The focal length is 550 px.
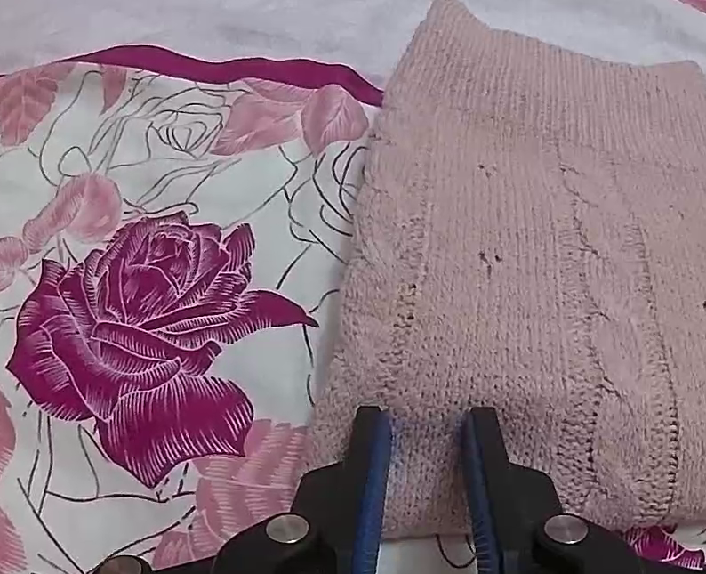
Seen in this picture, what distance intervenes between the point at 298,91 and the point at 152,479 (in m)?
0.163

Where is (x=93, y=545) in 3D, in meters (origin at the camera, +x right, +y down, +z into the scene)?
(-0.068, 0.064, 0.117)

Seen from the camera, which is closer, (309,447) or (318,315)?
(309,447)

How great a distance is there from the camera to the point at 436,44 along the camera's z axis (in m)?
0.217

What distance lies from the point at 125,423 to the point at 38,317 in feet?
0.177

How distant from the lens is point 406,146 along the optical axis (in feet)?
0.582

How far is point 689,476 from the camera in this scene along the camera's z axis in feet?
0.362

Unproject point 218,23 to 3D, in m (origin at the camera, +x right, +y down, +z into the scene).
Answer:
(-0.072, -0.132, 0.250)

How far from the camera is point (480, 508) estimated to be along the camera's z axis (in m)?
0.085

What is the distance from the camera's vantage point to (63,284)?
16.7 centimetres

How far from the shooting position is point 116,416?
5.40 inches

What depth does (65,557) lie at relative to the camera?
0.375ft

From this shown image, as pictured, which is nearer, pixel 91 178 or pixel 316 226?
pixel 316 226

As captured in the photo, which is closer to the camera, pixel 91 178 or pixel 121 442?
pixel 121 442

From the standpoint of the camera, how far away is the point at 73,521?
0.120m

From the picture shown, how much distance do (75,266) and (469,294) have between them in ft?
0.429

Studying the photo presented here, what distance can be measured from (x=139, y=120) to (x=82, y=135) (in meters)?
0.028
